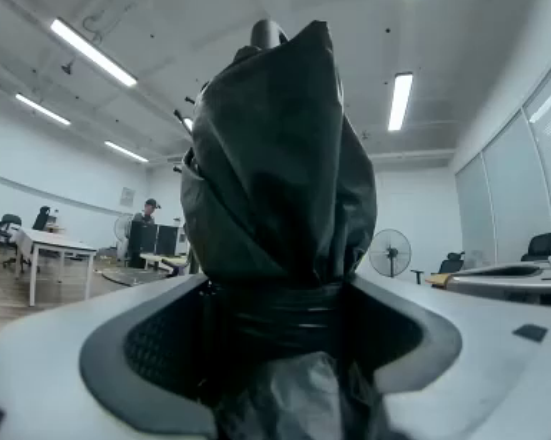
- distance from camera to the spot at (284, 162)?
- 0.08 metres
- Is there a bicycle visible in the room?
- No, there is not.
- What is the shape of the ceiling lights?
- The ceiling lights are long, narrow rectangles.
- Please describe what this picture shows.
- The picture shows a large dark plastic-like bag or cover rising from a dark recess in a pale surface, within a white-walled room containing tables, chairs, standing fans and a person in the background.
